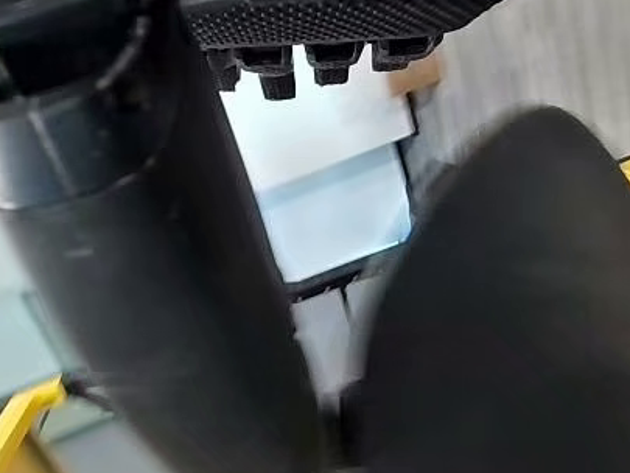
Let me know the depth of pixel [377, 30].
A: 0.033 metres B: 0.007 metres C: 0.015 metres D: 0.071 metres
D
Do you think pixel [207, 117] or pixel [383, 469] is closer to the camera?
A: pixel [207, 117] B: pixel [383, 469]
A
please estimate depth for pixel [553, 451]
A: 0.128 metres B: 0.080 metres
B
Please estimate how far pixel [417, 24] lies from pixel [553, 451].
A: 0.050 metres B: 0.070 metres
B
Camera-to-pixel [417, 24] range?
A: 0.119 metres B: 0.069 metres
B
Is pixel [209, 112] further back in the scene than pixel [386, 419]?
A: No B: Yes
A
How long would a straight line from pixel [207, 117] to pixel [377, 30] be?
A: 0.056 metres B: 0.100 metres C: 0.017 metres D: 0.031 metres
D
